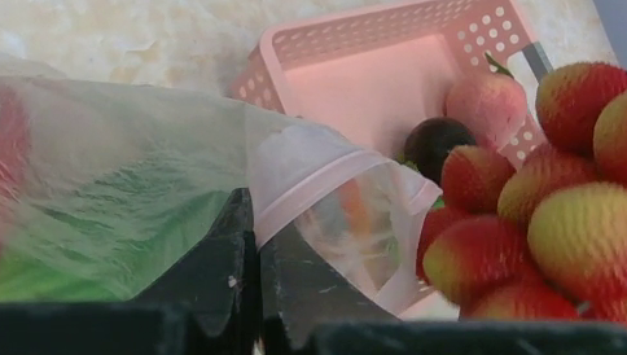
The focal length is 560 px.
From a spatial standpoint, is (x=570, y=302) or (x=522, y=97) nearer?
(x=570, y=302)

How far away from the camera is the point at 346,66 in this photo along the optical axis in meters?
0.508

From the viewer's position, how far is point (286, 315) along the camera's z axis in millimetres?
76

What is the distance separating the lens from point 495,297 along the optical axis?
0.183 metres

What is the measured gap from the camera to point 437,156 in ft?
1.522

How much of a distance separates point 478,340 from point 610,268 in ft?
0.497

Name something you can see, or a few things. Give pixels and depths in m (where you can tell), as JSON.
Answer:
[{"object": "zipper strip", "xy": [319, 182], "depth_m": 0.129}, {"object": "clear zip-top bag", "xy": [86, 161]}, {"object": "pink fruit", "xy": [487, 103], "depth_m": 0.504}]

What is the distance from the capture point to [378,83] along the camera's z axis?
52.3cm

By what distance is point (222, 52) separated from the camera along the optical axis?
1.460 feet

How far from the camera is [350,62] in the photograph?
1.679ft

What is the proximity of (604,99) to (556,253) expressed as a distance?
60mm

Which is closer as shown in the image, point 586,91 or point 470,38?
point 586,91

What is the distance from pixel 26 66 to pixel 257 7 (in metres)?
0.202

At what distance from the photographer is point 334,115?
1.591 feet

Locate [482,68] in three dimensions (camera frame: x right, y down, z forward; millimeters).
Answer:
(167, -110, 571)

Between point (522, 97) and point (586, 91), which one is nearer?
point (586, 91)

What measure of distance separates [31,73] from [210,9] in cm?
15.6

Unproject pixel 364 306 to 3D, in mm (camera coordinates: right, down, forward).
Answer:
(7, 18, 82)
